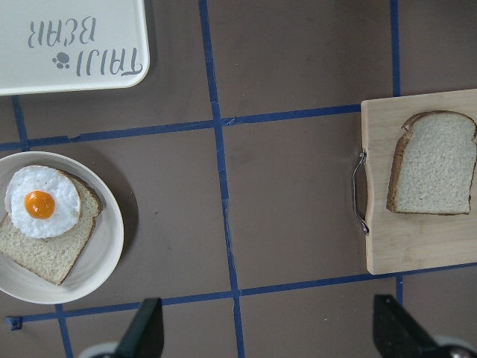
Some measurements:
> Vertically in the frame, which direction is the egg from the plate at pixel (x=98, y=259): down or up?
up
> Using the egg as the anchor, say whether the bread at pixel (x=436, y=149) is right or left of it in the image.
right
> Where the bread at pixel (x=436, y=149) currently is, that's where the plate at pixel (x=98, y=259) should go; what's the move in the camera's left/right, up/down and forward/back directions?
440 mm to the right / 144 mm up / 17 mm back
